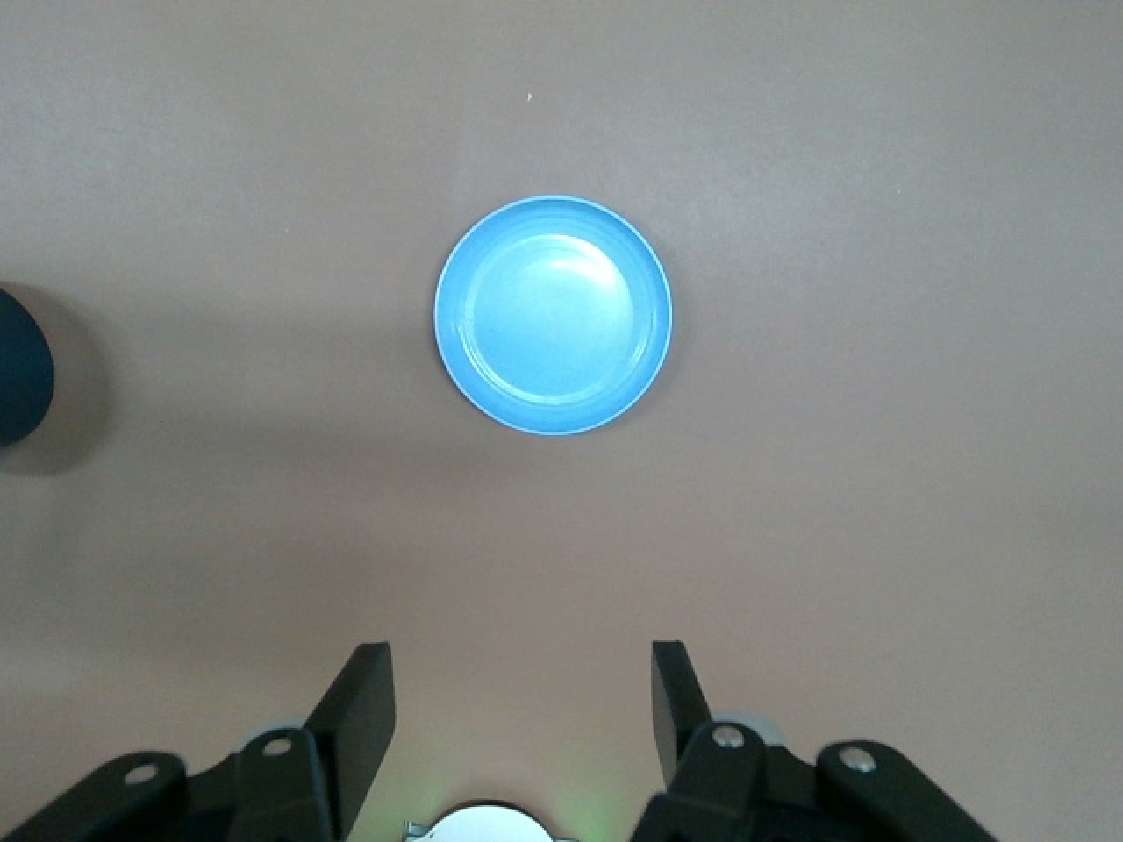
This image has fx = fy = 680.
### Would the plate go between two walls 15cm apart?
nope

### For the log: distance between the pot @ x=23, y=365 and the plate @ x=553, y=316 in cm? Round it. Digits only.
44

